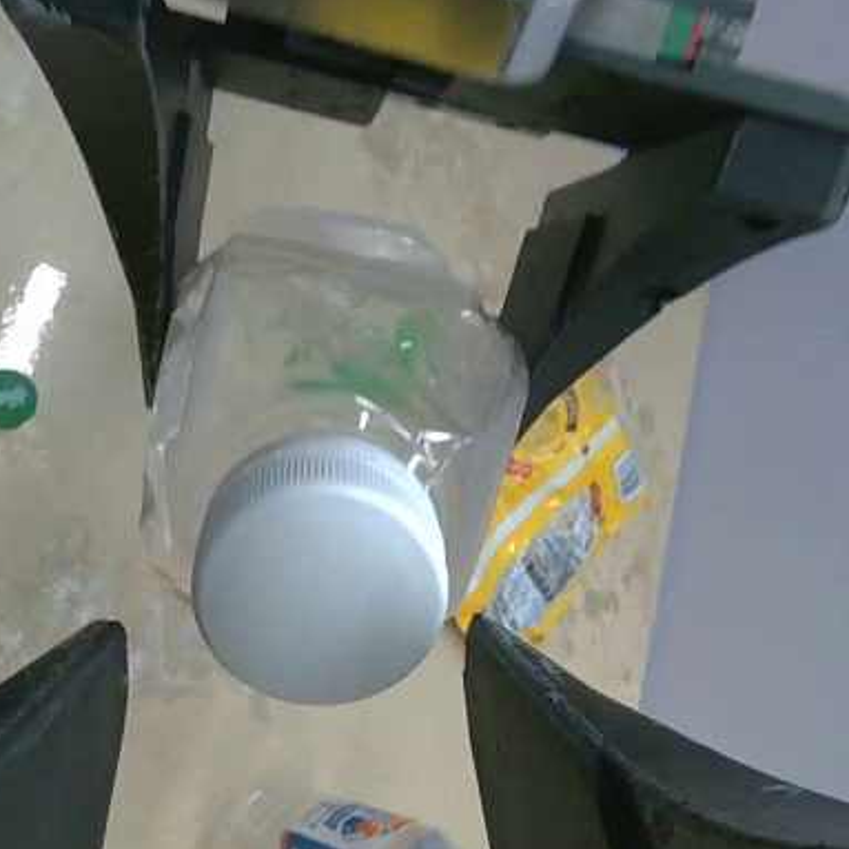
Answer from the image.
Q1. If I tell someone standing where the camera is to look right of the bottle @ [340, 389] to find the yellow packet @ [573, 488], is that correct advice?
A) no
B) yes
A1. B)

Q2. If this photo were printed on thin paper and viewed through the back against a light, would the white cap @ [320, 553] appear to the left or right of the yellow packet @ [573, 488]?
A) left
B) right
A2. B)

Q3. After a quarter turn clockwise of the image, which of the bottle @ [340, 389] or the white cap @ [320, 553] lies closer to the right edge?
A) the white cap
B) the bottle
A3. B)

